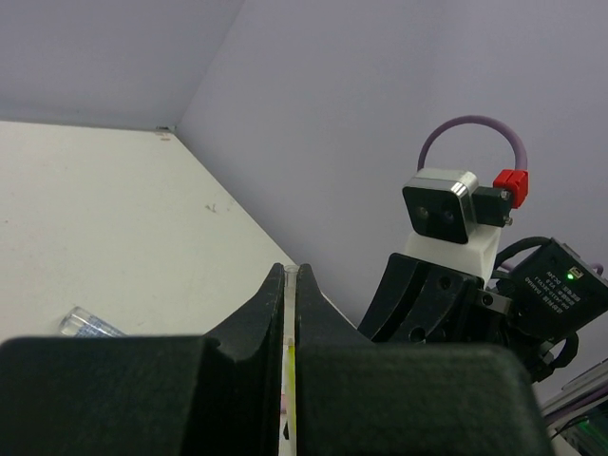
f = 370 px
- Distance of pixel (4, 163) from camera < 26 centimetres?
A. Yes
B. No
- B.
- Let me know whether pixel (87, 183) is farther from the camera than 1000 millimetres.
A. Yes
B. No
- B.
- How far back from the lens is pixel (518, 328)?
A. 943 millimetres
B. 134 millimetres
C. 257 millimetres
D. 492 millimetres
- C.
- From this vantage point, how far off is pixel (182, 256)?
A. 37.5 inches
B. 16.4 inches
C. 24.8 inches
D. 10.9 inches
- C.
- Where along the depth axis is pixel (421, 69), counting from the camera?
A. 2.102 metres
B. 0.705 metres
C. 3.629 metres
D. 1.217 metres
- B.
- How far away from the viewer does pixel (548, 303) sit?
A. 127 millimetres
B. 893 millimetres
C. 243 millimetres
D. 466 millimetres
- C.
